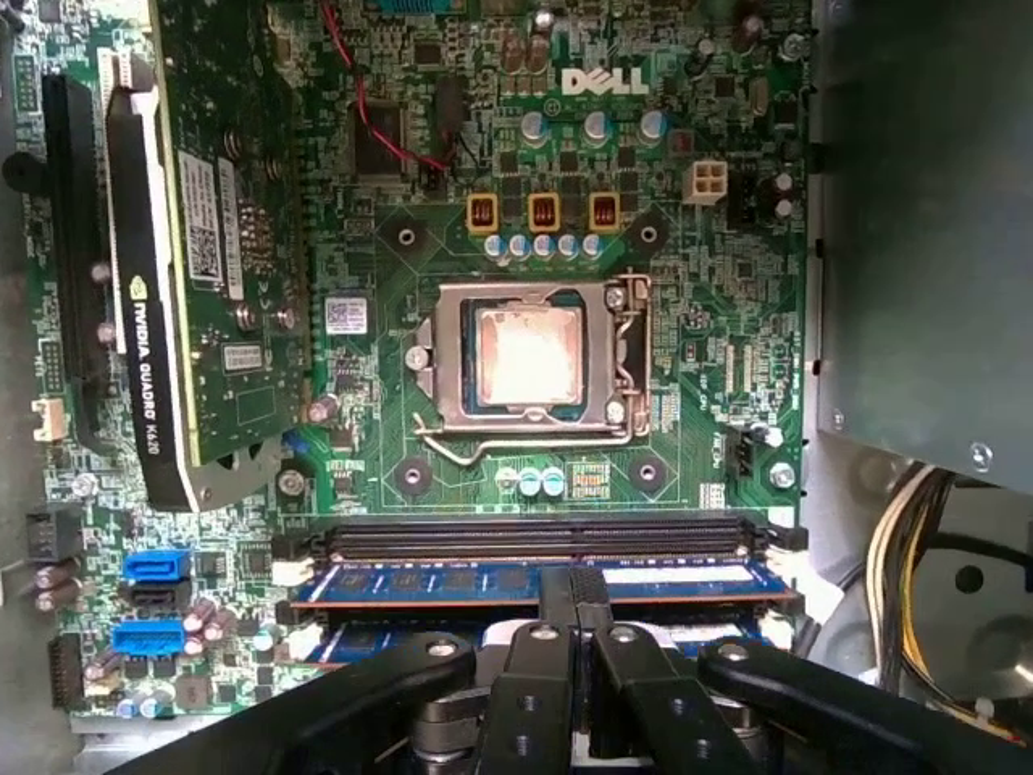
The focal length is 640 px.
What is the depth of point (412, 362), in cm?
19.9
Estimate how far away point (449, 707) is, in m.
0.104
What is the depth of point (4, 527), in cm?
19.0
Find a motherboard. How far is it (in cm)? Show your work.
Location: (384, 265)
Edge pixels: (37, 359), (801, 359)
Apparent size = 801 − 37 = 764 px
Physical size ≈ 24.3 cm
Distance = focal length × physical size / apparent size = 640 × 24.3 / 764 = 20.4 cm
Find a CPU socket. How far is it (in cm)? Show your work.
Location: (514, 359)
Edge pixels: (416, 376), (648, 364)
Apparent size = √((648 − 416)² + (376 − 364)²) = 232 px
Physical size ≈ 7.3 cm
Distance = focal length × physical size / apparent size = 640 × 7.3 / 232 = 20.1 cm
